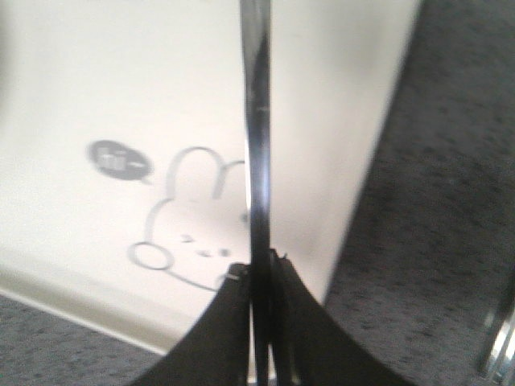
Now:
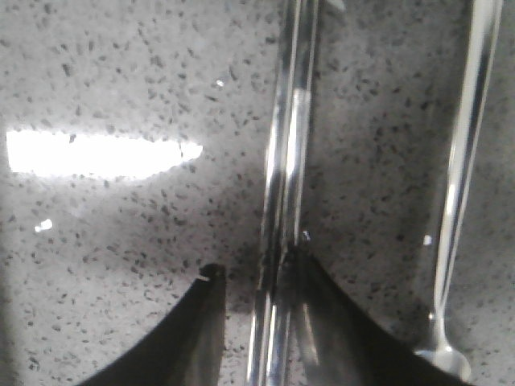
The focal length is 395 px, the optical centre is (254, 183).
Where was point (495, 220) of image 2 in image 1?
out of view
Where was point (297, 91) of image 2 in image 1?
out of view
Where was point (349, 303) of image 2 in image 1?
on the gripper
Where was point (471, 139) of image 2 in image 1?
out of view
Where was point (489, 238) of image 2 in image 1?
out of view
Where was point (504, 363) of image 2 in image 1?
out of view
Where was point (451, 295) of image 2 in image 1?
out of view
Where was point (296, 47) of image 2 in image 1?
out of view
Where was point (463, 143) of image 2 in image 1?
out of view
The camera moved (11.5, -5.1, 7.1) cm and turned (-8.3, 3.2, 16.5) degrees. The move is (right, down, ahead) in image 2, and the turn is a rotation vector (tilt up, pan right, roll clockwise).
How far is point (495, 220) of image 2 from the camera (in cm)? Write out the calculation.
Same point in image 1: out of view, so can't triangulate
Estimated depth ≈ 12.7 cm
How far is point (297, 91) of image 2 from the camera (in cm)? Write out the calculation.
Same point in image 1: out of view, so can't triangulate
Estimated depth ≈ 11.4 cm
